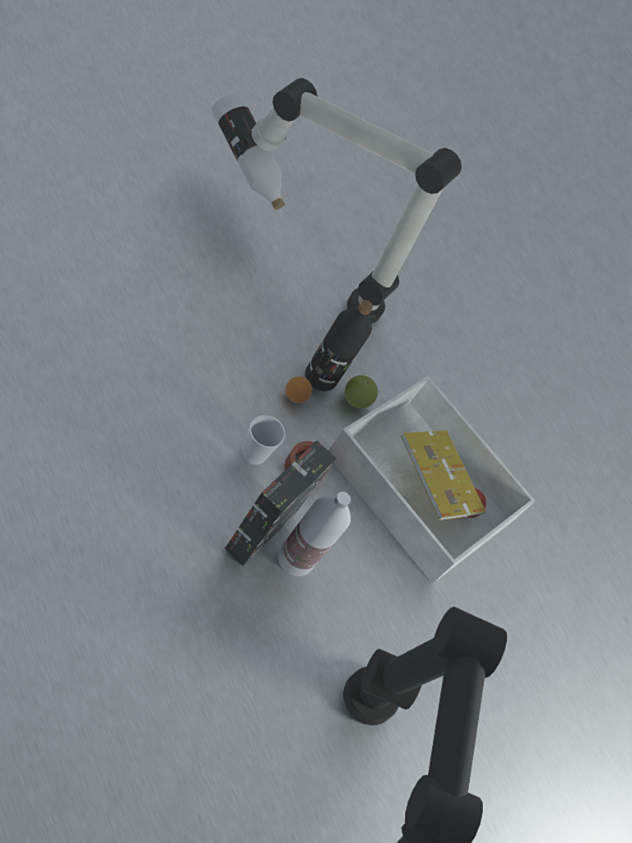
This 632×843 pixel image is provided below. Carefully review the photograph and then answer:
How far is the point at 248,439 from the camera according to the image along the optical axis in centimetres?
261.5

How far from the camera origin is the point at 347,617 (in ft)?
8.44

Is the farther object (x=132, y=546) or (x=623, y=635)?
(x=623, y=635)

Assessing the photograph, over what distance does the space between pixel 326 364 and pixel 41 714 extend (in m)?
1.05

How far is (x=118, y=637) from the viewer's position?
93.47 inches

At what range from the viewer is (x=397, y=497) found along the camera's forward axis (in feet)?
8.65

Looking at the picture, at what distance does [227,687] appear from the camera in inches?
94.41

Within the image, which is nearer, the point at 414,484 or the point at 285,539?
the point at 285,539

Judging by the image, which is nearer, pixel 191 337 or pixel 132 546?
pixel 132 546

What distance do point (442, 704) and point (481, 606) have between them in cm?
74.6

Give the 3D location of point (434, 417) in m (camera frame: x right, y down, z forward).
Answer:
(0.298, -0.009, 2.880)

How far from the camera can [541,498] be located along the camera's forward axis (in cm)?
292.0

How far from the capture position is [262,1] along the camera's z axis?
351.2cm

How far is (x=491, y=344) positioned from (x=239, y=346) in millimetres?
723

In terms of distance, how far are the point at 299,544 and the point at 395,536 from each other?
32.5 centimetres

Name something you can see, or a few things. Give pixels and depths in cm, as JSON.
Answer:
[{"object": "box", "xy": [280, 502], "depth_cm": 232.9}, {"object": "book", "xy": [443, 474], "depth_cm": 271.5}]

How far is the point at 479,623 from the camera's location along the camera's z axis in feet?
6.57

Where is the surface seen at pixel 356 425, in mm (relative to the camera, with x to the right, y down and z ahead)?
(96, 9, 2701)
